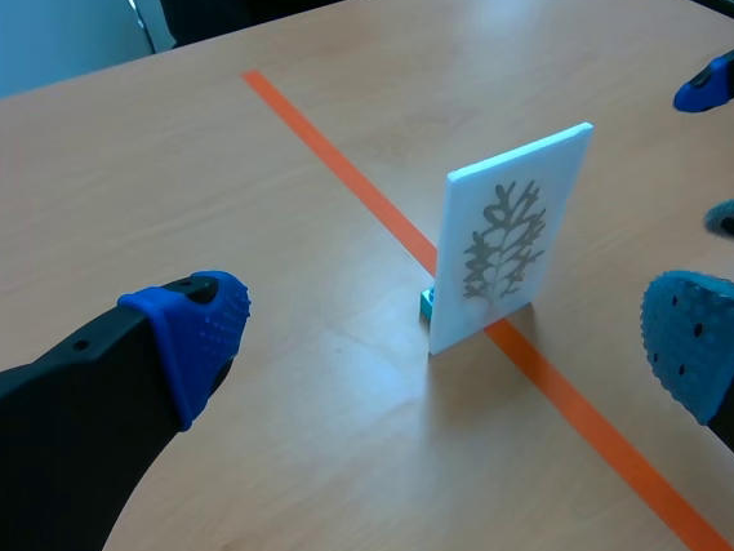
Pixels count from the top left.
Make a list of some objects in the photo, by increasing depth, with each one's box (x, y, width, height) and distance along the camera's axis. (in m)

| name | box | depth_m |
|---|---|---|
| white rectangular card | [430, 123, 163, 231] | 0.270 |
| teal plastic stand | [419, 286, 16, 35] | 0.351 |

